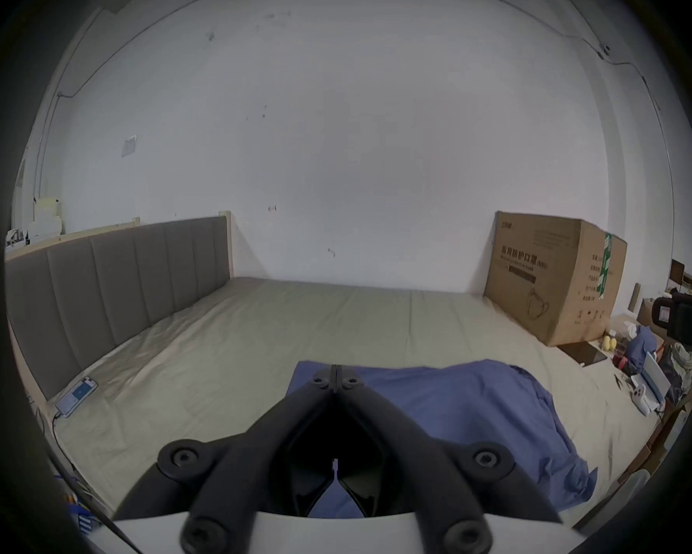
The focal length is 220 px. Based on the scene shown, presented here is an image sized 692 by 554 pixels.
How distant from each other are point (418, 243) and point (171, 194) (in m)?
1.578

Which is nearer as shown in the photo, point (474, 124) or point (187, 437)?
point (187, 437)

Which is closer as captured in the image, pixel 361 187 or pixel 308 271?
pixel 361 187

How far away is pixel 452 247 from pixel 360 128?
794 mm

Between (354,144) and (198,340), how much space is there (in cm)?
109.0

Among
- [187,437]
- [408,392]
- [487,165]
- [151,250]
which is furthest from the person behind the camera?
[487,165]

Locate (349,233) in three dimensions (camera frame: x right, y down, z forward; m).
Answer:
(0.021, -0.223, 1.128)

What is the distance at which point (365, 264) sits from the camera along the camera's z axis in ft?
3.830

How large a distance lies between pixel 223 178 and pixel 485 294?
168.2 centimetres

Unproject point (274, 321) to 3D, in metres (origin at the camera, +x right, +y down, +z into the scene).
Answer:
(-0.250, 0.158, 0.738)

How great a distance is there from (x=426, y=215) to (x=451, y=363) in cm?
77.5

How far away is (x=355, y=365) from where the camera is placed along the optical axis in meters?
0.543

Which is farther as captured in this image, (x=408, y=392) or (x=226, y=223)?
(x=226, y=223)

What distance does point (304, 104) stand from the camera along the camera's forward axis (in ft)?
3.052

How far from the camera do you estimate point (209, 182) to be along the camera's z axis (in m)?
1.070

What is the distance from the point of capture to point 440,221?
1077mm

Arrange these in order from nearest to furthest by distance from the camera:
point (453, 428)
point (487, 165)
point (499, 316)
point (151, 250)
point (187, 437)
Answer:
point (187, 437) < point (453, 428) < point (151, 250) < point (499, 316) < point (487, 165)

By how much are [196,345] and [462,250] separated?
1281 millimetres

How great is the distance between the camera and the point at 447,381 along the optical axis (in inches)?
18.49

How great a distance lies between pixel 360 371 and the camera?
1.689 feet

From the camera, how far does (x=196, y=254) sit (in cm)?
82.9

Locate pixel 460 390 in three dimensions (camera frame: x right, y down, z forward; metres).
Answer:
(0.278, 0.275, 0.444)

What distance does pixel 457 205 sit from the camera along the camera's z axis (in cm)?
104.5
